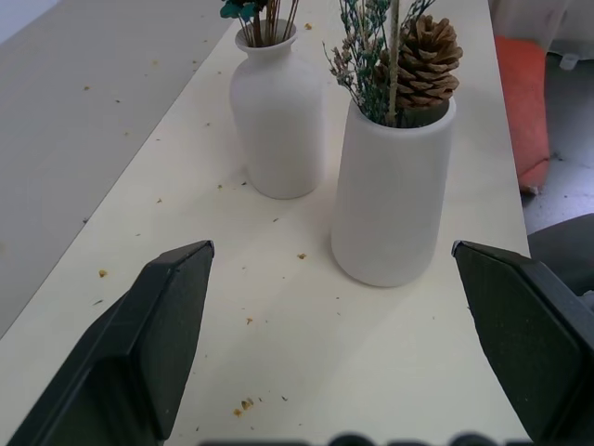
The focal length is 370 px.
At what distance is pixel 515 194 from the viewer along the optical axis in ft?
0.988

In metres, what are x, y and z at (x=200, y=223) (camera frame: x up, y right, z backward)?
(0.002, -0.085, -0.316)

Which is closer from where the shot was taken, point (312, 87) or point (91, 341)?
point (91, 341)

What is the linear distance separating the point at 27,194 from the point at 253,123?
25.9 cm

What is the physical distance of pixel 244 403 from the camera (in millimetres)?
224

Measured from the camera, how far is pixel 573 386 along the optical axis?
0.061 m

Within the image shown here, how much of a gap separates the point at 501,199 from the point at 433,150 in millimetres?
156

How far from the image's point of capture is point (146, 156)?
380 millimetres

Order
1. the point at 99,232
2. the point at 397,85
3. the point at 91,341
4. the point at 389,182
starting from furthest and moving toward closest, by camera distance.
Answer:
1. the point at 99,232
2. the point at 389,182
3. the point at 397,85
4. the point at 91,341

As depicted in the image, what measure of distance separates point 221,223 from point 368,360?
0.163 meters

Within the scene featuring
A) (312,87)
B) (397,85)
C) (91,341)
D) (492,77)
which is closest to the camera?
(91,341)

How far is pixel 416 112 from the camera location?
0.179 metres

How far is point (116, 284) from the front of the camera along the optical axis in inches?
11.24

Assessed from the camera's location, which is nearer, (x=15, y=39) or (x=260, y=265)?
(x=260, y=265)

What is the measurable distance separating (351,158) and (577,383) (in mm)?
158

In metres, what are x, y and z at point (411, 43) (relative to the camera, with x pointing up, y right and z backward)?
(0.079, 0.049, -0.156)

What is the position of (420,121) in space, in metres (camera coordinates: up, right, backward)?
(0.052, 0.062, -0.183)

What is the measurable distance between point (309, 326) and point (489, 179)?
0.665 ft

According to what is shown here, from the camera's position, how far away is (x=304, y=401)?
8.74 inches

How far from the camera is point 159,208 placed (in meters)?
0.332

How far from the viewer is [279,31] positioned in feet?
0.836

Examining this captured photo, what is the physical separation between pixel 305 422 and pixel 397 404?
56 millimetres
